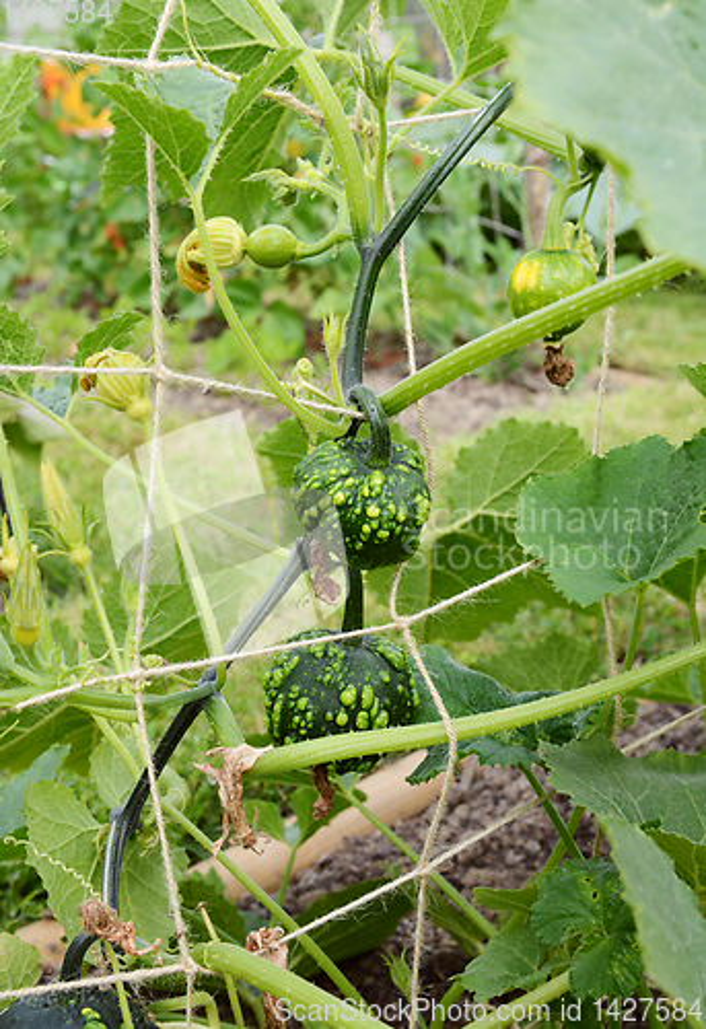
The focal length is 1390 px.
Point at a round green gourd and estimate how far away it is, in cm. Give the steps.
Position in the image: (338, 692)
Endpoints: (266, 700), (412, 682)
Apparent size = sqrt((412 - 266)^2 + (700 - 682)^2) = 147 px
Actual size: about 7.9 cm
Distance = focal length * actual size / apparent size = 1390 * 7.9 / 147 = 74.7 cm
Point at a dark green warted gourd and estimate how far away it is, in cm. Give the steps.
Position in the image: (365, 492)
Endpoints: (353, 392), (390, 562)
Apparent size = sqrt((390 - 353)^2 + (562 - 392)^2) = 174 px
Actual size: about 8.9 cm
Distance = focal length * actual size / apparent size = 1390 * 8.9 / 174 = 71.1 cm
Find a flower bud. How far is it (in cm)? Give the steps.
Position in the image: (64, 517)
Endpoints: (44, 462), (83, 564)
Apparent size = sqrt((83 - 44)^2 + (564 - 462)^2) = 109 px
Actual size: about 5.9 cm
Distance = focal length * actual size / apparent size = 1390 * 5.9 / 109 = 75.2 cm
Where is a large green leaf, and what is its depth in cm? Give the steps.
Position in the image: (482, 531)
Endpoints: (429, 636), (542, 422)
Apparent size = sqrt((542 - 429)^2 + (636 - 422)^2) = 242 px
Actual size: about 17.1 cm
Distance = focal length * actual size / apparent size = 1390 * 17.1 / 242 = 98.2 cm
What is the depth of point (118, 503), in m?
0.856
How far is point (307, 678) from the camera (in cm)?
74.9
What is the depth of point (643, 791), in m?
0.758
